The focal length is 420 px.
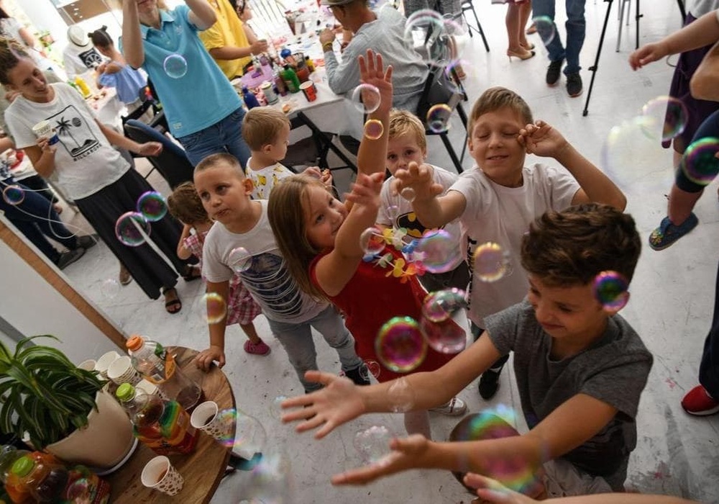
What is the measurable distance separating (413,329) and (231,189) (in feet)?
2.71

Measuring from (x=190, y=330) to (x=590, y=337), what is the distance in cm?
262

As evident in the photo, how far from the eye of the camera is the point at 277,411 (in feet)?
7.25

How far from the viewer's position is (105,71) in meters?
3.71

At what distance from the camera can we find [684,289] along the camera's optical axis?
205 cm

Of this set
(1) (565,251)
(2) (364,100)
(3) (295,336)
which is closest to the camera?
(1) (565,251)

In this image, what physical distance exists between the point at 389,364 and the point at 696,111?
208cm

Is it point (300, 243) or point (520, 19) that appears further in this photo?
point (520, 19)

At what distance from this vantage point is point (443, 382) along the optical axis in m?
1.07

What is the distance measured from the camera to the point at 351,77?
2688 millimetres

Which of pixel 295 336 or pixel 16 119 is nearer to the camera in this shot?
pixel 295 336

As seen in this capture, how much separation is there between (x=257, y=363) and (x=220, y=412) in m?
1.24

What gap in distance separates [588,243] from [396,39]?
2.13m

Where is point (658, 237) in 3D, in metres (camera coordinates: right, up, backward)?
(1.58, 0.08, -2.20)

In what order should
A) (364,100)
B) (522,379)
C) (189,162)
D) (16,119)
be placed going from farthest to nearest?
(189,162), (16,119), (364,100), (522,379)

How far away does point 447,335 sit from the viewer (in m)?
1.49

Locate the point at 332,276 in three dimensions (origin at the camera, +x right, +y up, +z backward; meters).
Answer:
(-0.08, -0.07, -1.17)

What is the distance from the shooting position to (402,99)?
2768mm

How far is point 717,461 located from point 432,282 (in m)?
1.24

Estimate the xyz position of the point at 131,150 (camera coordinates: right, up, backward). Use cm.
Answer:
(-151, 67, -275)

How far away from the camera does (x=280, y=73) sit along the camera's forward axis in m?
3.24

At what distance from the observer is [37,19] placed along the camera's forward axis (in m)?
7.16

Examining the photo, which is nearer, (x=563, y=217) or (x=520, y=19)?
(x=563, y=217)
